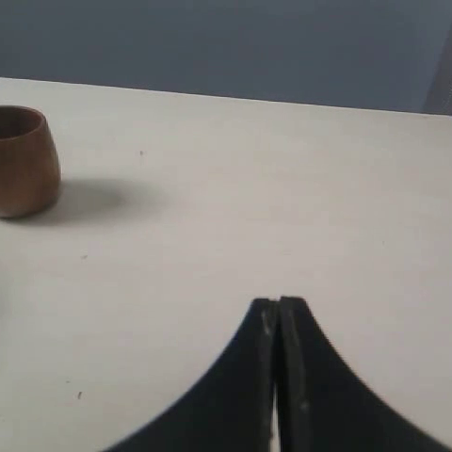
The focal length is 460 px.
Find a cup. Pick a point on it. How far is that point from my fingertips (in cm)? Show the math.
Where the fingertips would meet: pixel (280, 330), depth ~ 12.0 cm
Cup: pixel (21, 164), depth ~ 36.1 cm
Forward = object depth - fingertip depth = 36.1 - 12.0 = 24.1 cm
Right of the fingertips ~ -20.1 cm
Down from the fingertips ~ -6.5 cm
Distance = sqrt(forward**2 + right**2 + down**2) = sqrt(24.1**2 + (-20.1)**2 + (-6.5)**2) = 32.0 cm
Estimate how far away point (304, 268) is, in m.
0.39
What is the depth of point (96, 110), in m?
0.58
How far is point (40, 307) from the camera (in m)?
0.32
